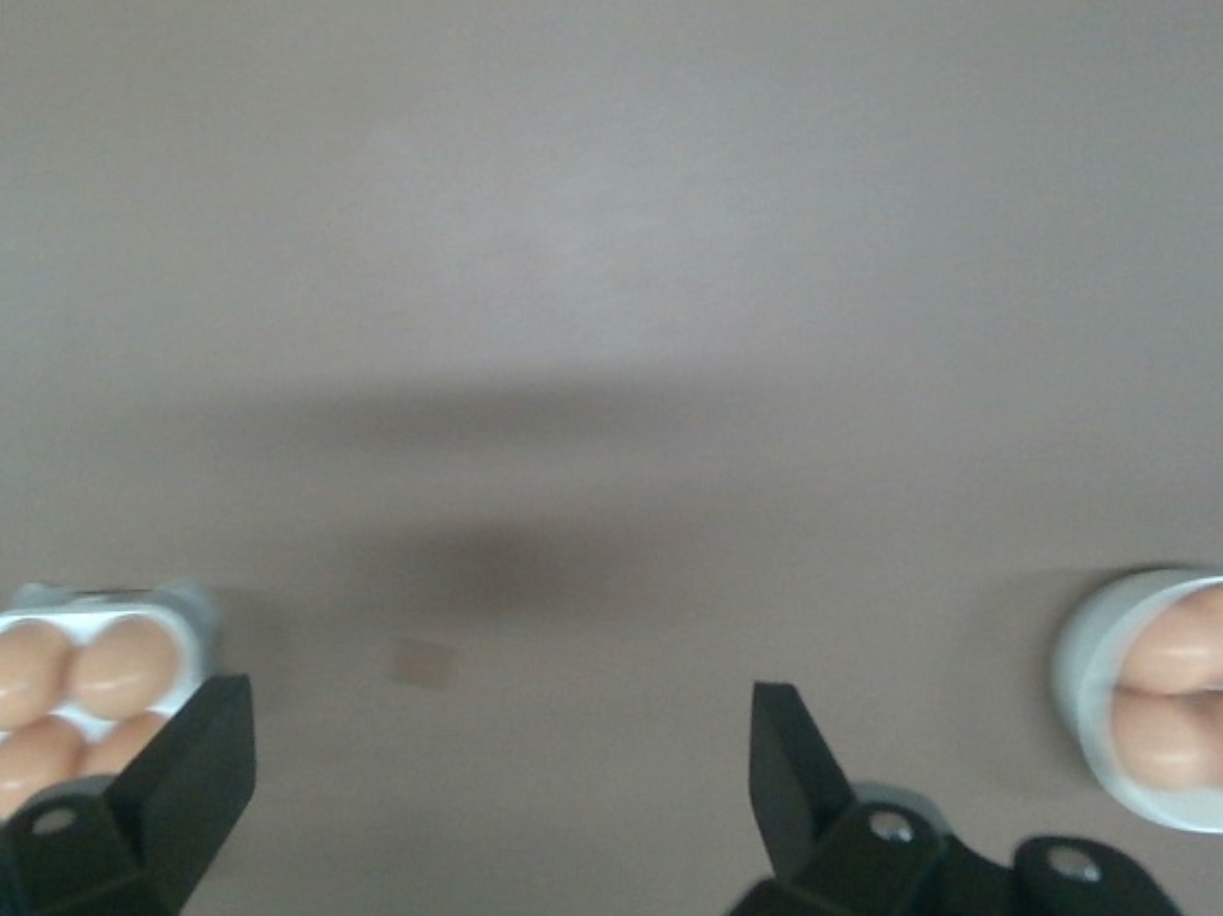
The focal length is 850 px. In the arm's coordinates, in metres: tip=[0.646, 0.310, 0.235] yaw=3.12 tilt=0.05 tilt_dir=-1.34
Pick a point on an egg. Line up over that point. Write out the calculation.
Egg: pixel (7, 684)
Where the gripper would land: (545, 485)
Gap right in the picture ≈ -0.221 m
Gap up in the picture ≈ -0.071 m
Picture right, in the arm's axes = (cos(yaw), sin(yaw)) = (cos(3.12), sin(3.12)) = (-1.000, 0.022)
Picture up, in the arm's axes = (-sin(yaw), cos(yaw)) = (-0.022, -1.000)
Move = gap right · picture right + gap up · picture up = -0.221 · (-1.000, 0.022) + (-0.071) · (-0.022, -1.000) = (0.223, 0.066) m
Goal = tip + move = (0.646, 0.310) + (0.223, 0.066) = (0.869, 0.376) m
Distance to move = √(0.223² + 0.066²) = 0.233 m
Lined up before the move (within 0.02 m)? 0.233 ≥ 0.02, so no
